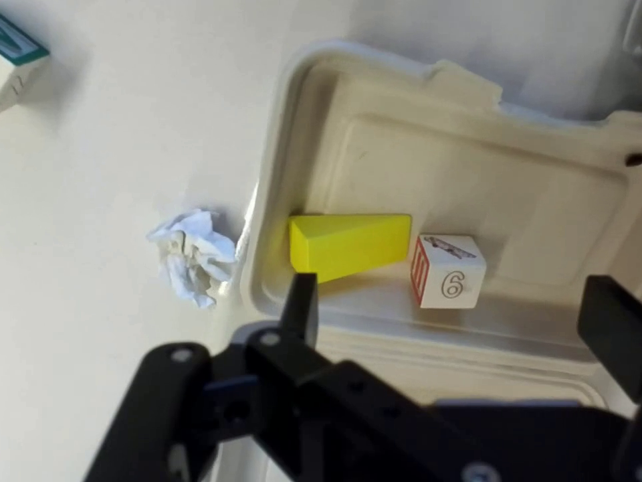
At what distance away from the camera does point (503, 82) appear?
0.758ft

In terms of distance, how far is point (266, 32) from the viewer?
21.8 centimetres

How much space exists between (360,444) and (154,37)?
198 millimetres

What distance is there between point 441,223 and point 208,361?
0.19 metres

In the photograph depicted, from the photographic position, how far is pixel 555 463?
80 millimetres

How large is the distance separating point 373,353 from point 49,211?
185 millimetres

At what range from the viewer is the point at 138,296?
285 mm

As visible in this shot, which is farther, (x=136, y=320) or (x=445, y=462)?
(x=136, y=320)

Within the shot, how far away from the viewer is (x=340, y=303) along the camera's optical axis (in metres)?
0.27

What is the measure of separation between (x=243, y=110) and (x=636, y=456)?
20.7 centimetres

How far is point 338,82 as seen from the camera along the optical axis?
225 mm

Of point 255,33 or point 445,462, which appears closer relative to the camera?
point 445,462

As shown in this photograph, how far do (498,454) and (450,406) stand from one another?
0.064ft

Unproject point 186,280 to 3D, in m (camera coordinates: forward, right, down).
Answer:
(0.248, -0.066, 0.020)

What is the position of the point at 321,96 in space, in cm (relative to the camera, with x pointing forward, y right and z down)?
(22.6, 0.0, -6.6)

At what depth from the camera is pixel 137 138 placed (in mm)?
240

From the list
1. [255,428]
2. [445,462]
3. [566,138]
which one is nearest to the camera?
[445,462]

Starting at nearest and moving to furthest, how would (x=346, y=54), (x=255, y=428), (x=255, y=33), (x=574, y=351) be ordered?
1. (x=255, y=428)
2. (x=346, y=54)
3. (x=255, y=33)
4. (x=574, y=351)

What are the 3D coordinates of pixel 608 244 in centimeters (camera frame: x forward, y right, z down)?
(27.5, 16.8, 0.2)

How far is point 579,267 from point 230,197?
20.8 cm

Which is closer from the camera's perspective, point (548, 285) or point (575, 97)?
point (575, 97)

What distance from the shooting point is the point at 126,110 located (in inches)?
9.16

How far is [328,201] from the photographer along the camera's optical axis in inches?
10.12
